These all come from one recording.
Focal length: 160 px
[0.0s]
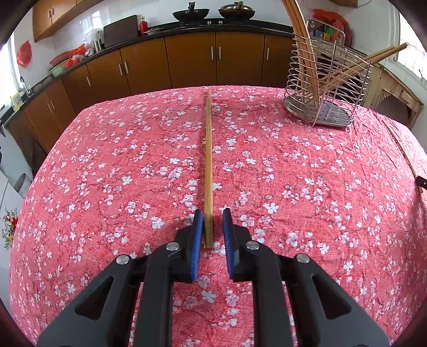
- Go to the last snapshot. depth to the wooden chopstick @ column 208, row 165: 0.16 m
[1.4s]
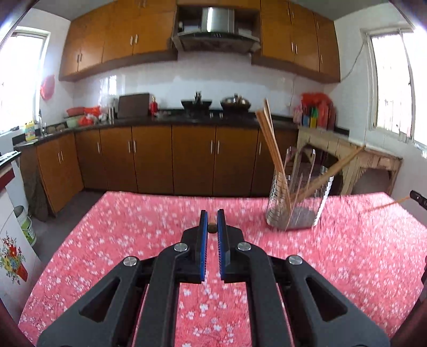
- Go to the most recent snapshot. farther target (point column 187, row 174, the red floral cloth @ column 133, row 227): point column 187, row 174
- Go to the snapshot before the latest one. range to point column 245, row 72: 1.13 m
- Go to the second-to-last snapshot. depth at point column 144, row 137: 0.20 m
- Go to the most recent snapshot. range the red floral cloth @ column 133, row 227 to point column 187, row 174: 1.20 m
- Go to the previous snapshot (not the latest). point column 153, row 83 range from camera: 1.16 m
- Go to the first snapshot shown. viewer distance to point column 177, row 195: 0.14 m
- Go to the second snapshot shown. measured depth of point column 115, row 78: 1.59 m
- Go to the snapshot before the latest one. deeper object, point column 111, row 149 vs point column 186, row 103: point column 186, row 103
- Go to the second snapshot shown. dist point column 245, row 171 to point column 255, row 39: 1.33 m
